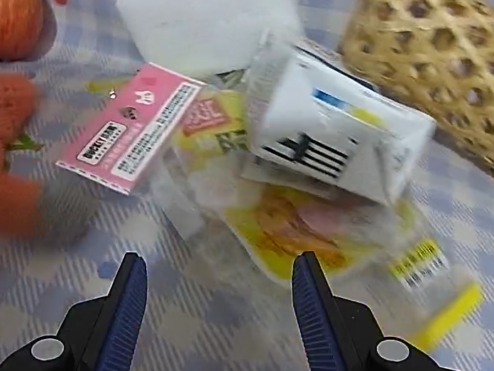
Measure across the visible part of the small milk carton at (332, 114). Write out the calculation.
Real span ~ 4.3 cm
Endpoints: (301, 175), (353, 74)
Span in the image = sqrt((353 - 301)**2 + (175 - 74)**2) = 114 px
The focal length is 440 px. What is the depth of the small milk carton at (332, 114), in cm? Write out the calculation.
Distance from the camera = focal length * real span / span in the image = 440 * 4.3 / 114 = 16.6 cm
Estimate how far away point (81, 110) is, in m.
0.241
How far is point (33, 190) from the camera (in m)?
0.165
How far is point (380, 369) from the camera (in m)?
0.070
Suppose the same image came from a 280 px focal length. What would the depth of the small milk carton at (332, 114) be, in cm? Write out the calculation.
Distance from the camera = focal length * real span / span in the image = 280 * 4.3 / 114 = 10.6 cm
